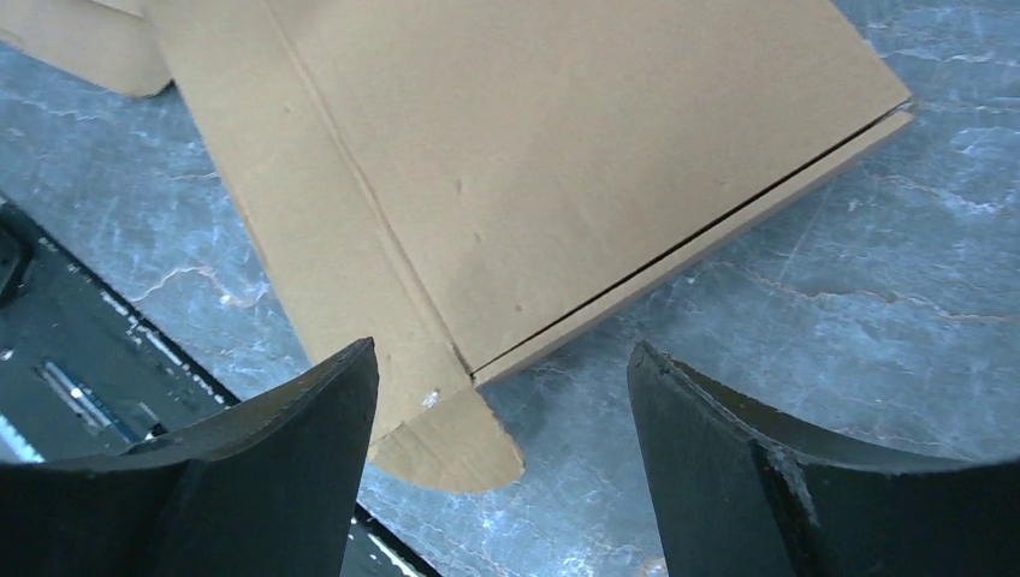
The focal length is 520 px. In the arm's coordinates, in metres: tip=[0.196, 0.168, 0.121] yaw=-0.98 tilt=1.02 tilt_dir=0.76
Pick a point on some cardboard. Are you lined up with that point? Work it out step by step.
Cardboard: pixel (490, 159)
Going straight down, the gripper lands at: (539, 347)
Error right in the picture ≈ -0.019 m
Error up in the picture ≈ 0.075 m
Picture right, in the arm's axes = (cos(yaw), sin(yaw)) = (cos(-0.98), sin(-0.98)) = (0.557, -0.830)
Picture up, in the arm's axes = (-sin(yaw), cos(yaw)) = (0.830, 0.557)
Move = error right · picture right + error up · picture up = -0.019 · (0.557, -0.830) + 0.075 · (0.830, 0.557) = (0.052, 0.058) m
New position = tip + move = (0.196, 0.168) + (0.052, 0.058) = (0.248, 0.226) m
Length of the move = √(0.052² + 0.058²) = 0.078 m
Lined up (within 0.02 m)? 0.078 ≥ 0.02, so no
